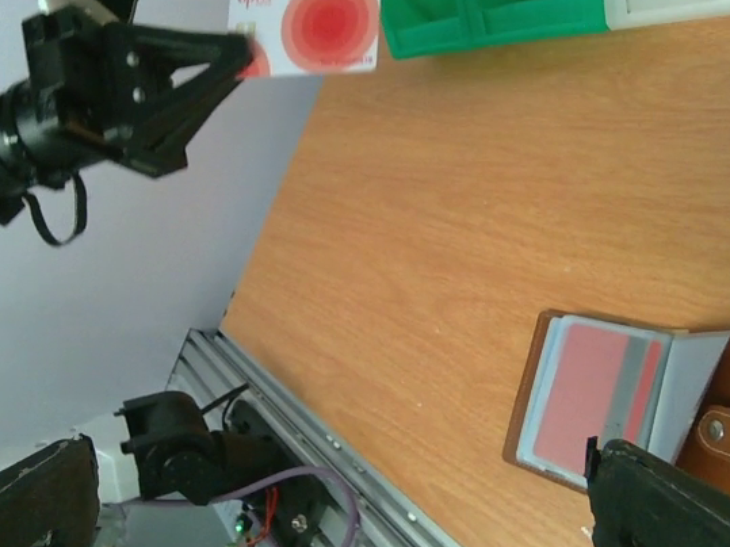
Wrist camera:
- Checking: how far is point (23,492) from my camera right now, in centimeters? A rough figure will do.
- 7 centimeters.
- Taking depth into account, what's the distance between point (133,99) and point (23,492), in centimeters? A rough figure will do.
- 25 centimeters.
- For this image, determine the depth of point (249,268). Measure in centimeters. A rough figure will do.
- 71 centimeters.
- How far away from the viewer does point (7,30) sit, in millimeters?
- 567 millimeters.
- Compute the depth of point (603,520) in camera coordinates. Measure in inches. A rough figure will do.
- 4 inches.
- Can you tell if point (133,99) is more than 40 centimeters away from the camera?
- No.
